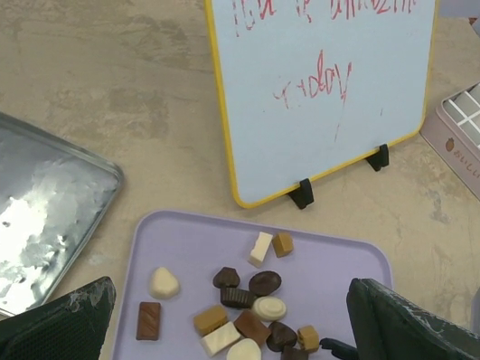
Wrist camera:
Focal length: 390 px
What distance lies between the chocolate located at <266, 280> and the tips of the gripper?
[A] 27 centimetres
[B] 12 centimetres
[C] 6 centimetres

[A]

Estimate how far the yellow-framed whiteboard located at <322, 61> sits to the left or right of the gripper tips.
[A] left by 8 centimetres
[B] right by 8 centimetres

[B]

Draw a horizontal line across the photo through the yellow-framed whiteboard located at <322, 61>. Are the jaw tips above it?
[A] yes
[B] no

[B]

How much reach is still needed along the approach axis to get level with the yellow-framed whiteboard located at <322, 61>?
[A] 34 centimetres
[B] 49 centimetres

[A]

